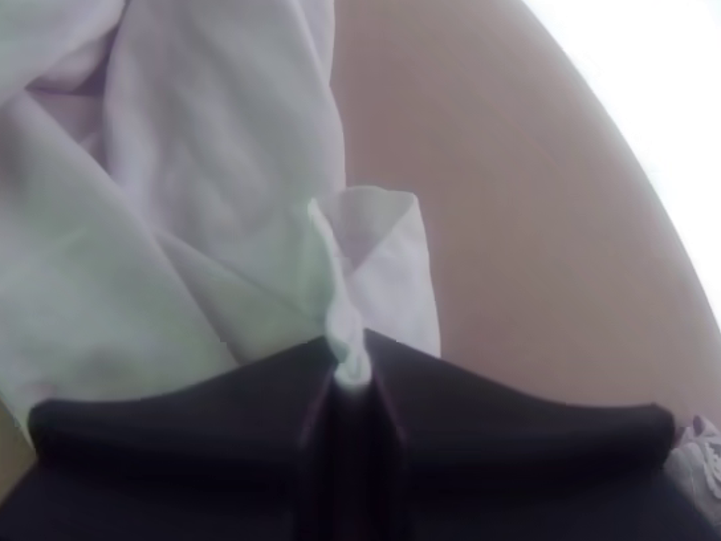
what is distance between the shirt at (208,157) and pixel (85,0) approximately 3.7in
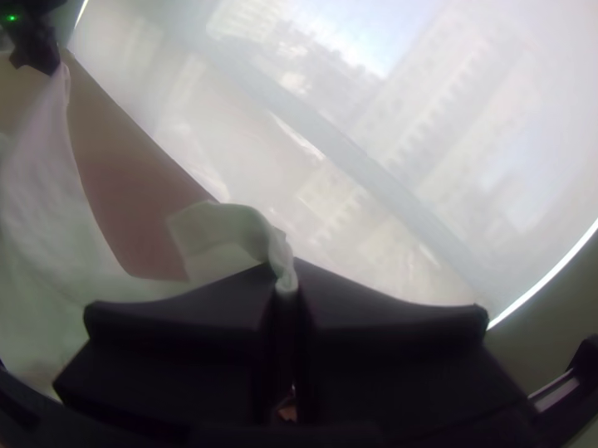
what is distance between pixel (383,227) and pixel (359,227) approximately 2.4in
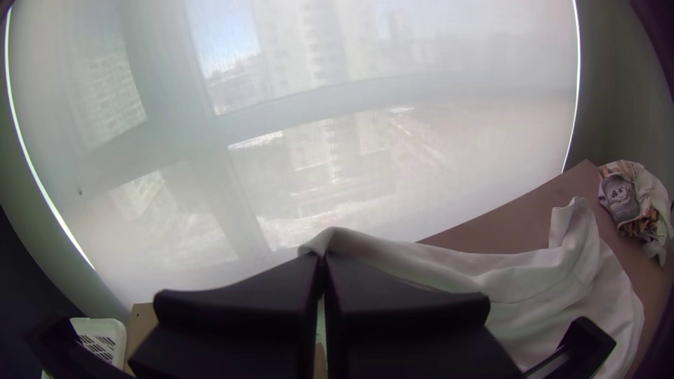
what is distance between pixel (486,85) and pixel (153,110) approximately 29.1in
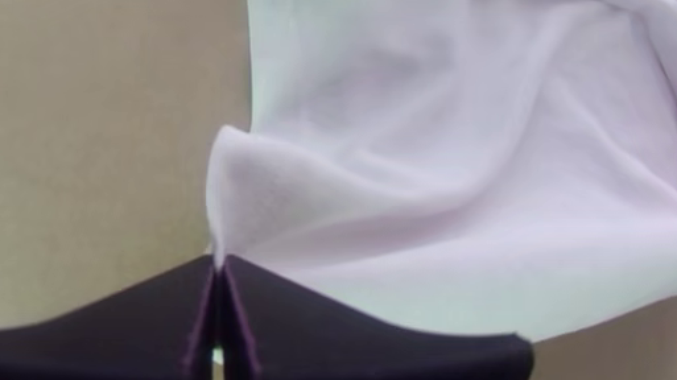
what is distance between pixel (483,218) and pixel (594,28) approximately 8.3in
